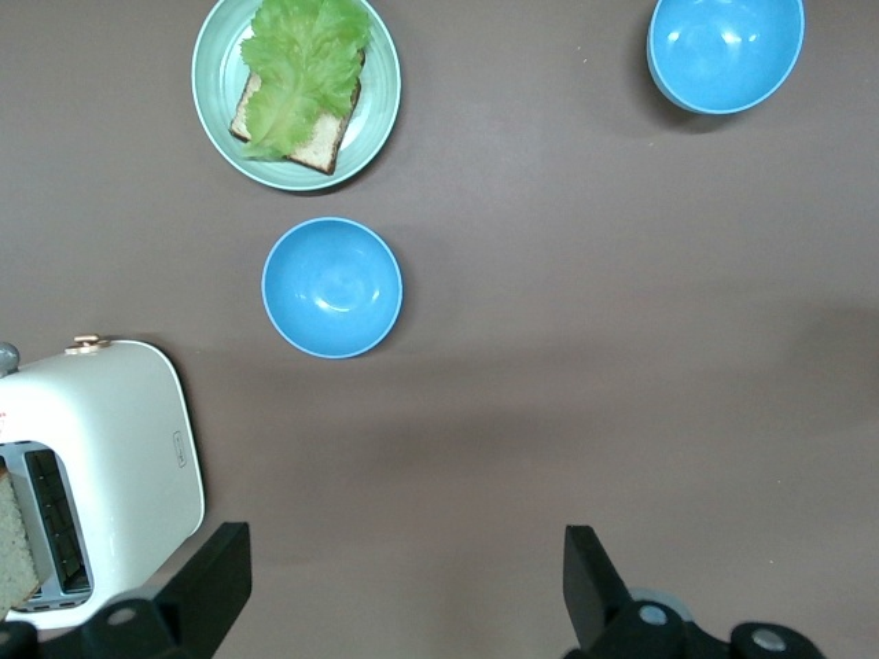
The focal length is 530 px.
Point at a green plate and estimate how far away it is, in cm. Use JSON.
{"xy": [221, 72], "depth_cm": 51.7}
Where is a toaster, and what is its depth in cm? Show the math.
Location: (99, 456)
Edges: (12, 484), (199, 476)
Size in pixels = sqrt((199 - 12)^2 + (484 - 476)^2) = 187 px
True size: about 16.6 cm
Depth = focal length * true size / size in pixels = 530 * 16.6 / 187 = 47.0 cm
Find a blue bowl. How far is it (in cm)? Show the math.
Location: (331, 275)
Edges: (332, 217), (332, 357)
Size in pixels = 357 - 217 = 140 px
True size: about 13.6 cm
Depth = focal length * true size / size in pixels = 530 * 13.6 / 140 = 51.5 cm
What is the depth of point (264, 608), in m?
0.631
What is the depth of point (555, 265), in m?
0.555
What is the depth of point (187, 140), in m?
0.539
